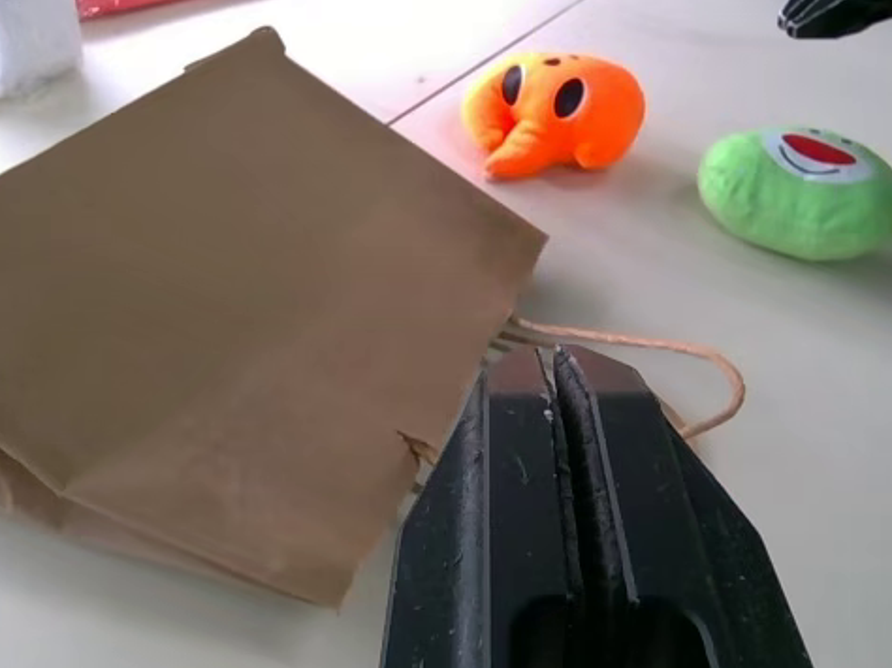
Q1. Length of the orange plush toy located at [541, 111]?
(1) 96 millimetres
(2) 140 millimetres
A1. (1)

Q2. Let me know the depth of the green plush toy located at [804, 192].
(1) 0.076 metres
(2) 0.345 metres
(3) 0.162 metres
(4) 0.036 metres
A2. (2)

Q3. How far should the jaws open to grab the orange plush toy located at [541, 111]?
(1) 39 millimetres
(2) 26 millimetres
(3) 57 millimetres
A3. (3)

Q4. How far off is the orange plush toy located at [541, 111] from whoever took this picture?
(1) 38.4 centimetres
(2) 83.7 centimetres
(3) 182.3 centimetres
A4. (1)

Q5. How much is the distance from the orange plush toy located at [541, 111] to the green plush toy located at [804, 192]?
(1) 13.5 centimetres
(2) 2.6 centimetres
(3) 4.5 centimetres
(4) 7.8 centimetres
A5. (1)

